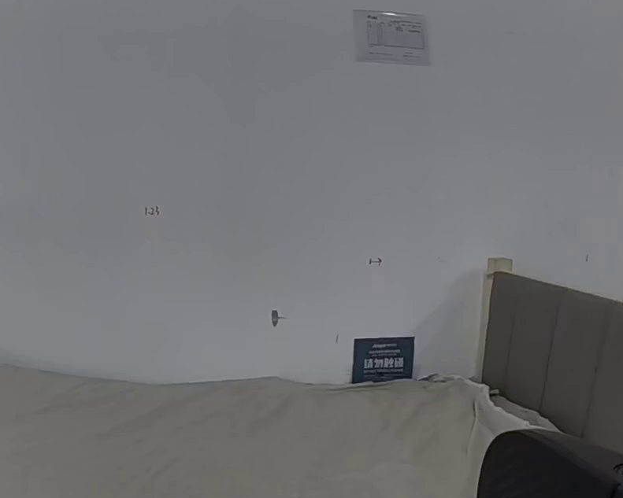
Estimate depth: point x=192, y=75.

112.4cm.

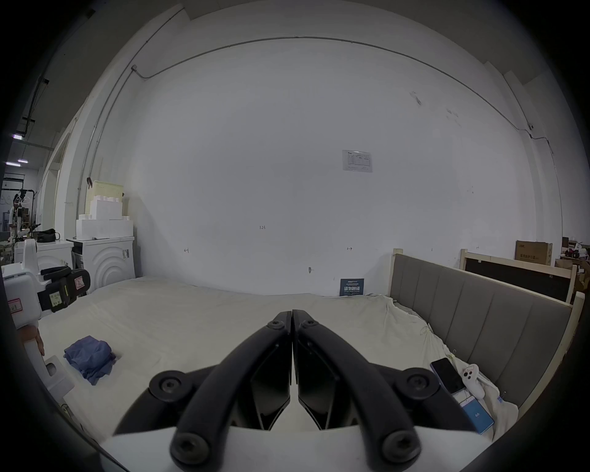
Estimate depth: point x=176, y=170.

121.0cm.

